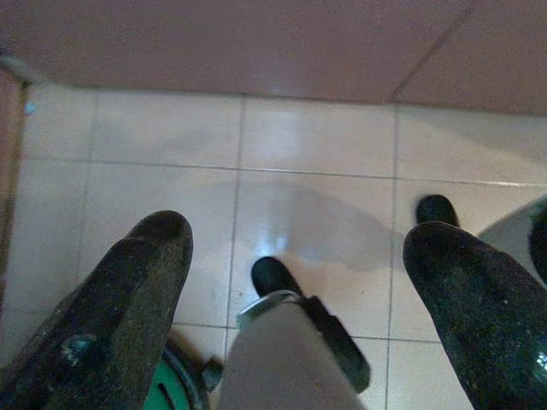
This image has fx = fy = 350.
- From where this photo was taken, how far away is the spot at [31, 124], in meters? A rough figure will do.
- 0.66 m
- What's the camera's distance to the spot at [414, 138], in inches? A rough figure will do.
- 26 in
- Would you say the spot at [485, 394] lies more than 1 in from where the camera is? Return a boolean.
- true
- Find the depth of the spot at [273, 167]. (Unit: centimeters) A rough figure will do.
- 65 cm
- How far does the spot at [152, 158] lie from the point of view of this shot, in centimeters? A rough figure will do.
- 65 cm
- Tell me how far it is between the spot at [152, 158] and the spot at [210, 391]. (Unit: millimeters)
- 439 mm
